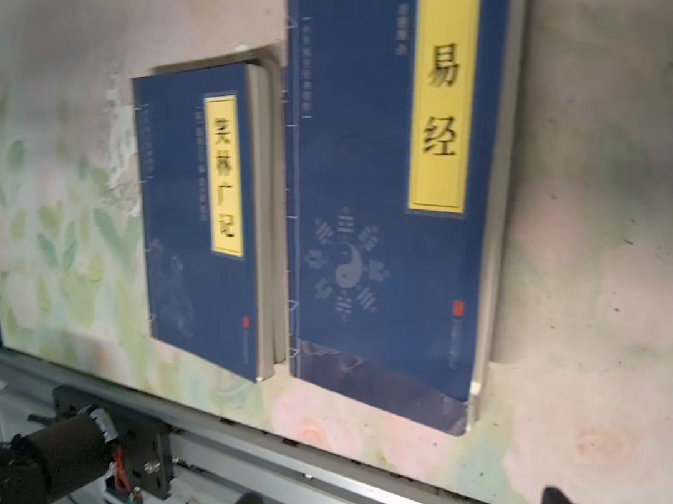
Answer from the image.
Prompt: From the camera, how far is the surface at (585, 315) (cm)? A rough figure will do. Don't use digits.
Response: eighteen centimetres

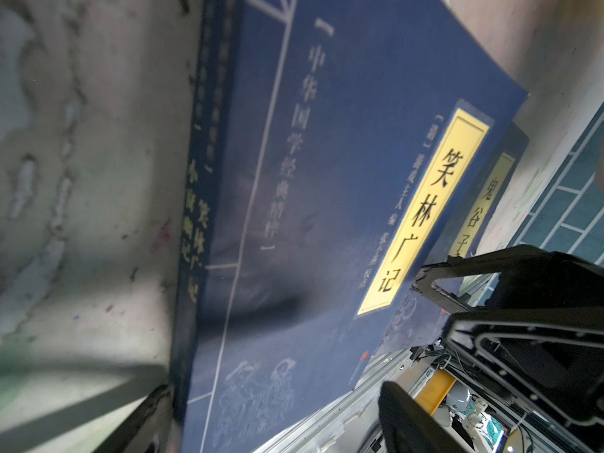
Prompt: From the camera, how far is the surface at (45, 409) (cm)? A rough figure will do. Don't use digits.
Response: six centimetres

